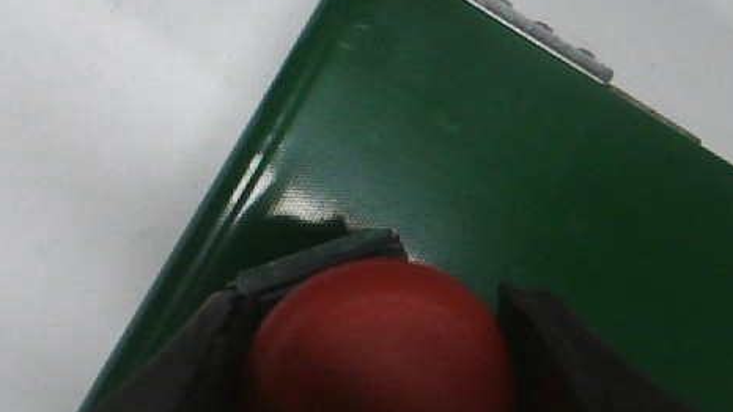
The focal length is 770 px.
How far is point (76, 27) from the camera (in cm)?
25.5
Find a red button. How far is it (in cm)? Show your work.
Position in the image: (379, 403)
Edge pixels: (243, 405), (511, 405)
Apparent size = 511 - 243 = 268 px
Actual size ≈ 3.7 cm
Depth = focal length * actual size / apparent size = 770 * 3.7 / 268 = 10.6 cm
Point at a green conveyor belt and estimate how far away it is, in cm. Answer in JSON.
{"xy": [549, 202], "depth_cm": 20.9}
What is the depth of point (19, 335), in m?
0.25
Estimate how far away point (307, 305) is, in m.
0.11
